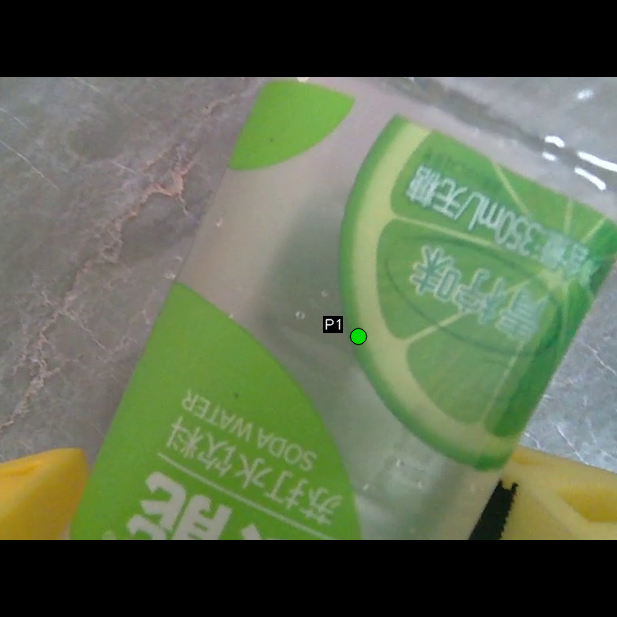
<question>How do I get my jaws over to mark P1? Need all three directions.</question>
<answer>0.4 inches to the right, 1.7 inches up and 0.8 inches back</answer>
